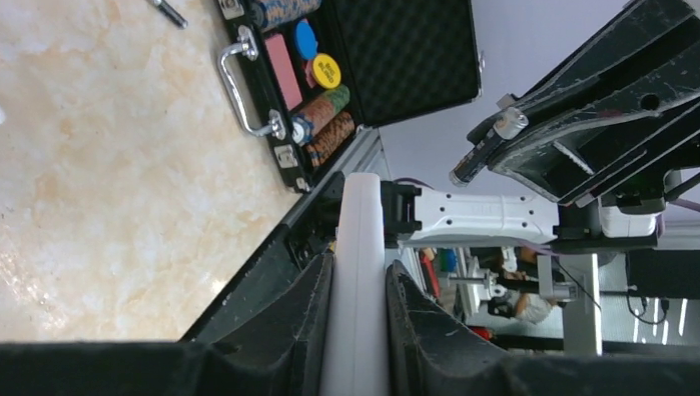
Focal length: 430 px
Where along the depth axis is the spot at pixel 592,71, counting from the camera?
Looks like 20.0 centimetres.
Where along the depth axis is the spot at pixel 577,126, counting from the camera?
Looks like 18.8 centimetres.
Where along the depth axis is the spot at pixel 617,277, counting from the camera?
Looks like 95.4 centimetres.
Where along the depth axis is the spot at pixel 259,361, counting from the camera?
Looks like 6.5 centimetres.
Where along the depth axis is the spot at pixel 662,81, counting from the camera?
Looks like 19.3 centimetres.
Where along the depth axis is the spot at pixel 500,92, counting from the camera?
Looks like 77.2 centimetres.
